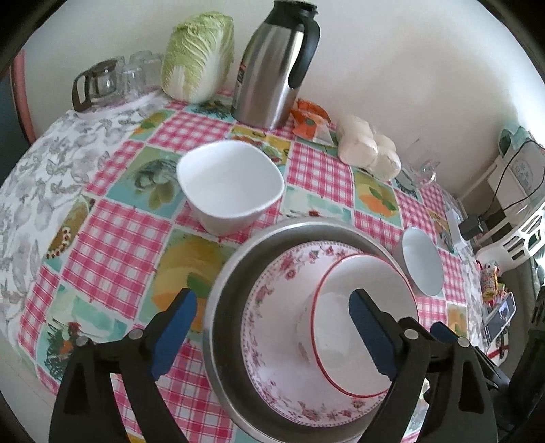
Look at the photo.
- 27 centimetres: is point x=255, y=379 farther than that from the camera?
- no
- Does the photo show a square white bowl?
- yes
